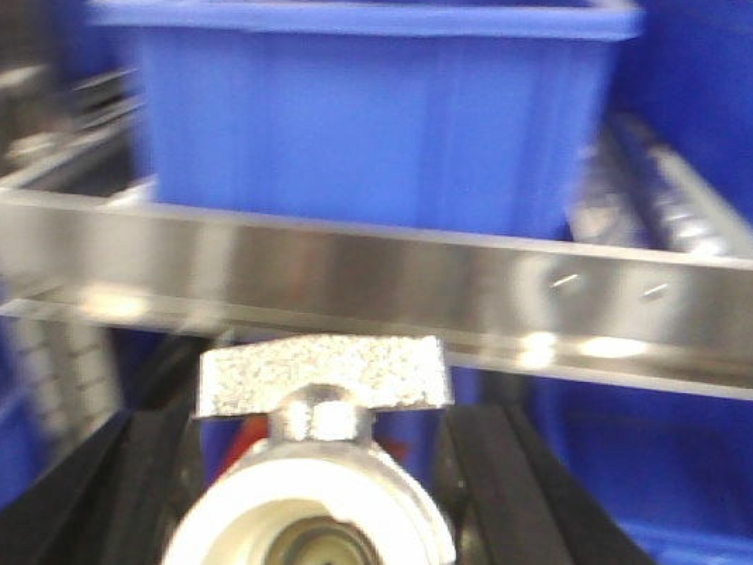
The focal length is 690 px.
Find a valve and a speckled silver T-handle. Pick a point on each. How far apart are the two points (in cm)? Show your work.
Valve: at (310, 540), depth ~ 10.2 cm
Speckled silver T-handle: at (323, 374), depth ~ 11.3 cm
Difference in the image plane ~ 2.2 cm
Depth difference = 11.3 - 10.2 = 1.1 cm
Straight-line distance = sqrt(difference in the image plane**2 + depth difference**2) = sqrt(2.2**2 + 1.1**2) = 2.5 cm
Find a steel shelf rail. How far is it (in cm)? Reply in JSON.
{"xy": [365, 278], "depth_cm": 49.1}
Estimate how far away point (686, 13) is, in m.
0.679
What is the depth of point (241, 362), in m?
0.108
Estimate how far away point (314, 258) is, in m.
0.500
